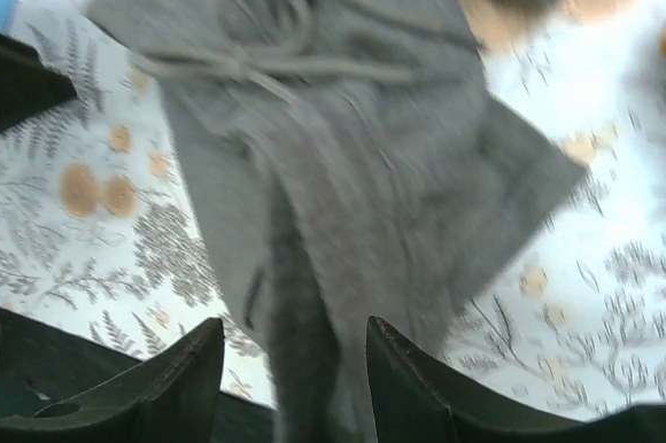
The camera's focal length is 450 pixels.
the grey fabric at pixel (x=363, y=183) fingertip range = 60 millimeters.
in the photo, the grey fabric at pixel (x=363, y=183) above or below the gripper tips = Above.
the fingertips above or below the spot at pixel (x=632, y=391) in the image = Above.
